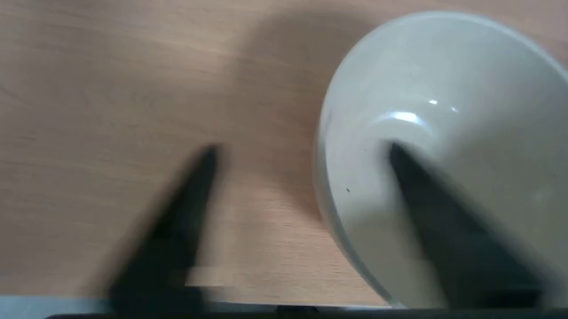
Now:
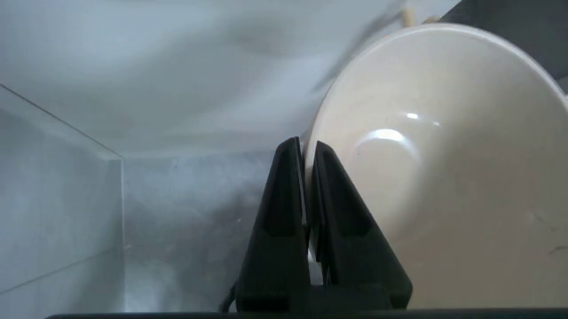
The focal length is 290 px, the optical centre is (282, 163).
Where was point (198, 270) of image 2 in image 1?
out of view
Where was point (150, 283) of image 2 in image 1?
out of view
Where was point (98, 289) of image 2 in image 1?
out of view
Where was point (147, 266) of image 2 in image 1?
out of view
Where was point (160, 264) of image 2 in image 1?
out of view
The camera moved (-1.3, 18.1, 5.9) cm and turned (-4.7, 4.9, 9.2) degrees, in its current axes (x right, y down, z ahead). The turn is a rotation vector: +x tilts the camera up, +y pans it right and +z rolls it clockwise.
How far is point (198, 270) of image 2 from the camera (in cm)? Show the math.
In image 1: out of view, so can't triangulate
Estimated depth ≈ 79.0 cm
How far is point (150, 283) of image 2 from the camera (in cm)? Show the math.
In image 1: out of view, so can't triangulate
Estimated depth ≈ 75.2 cm
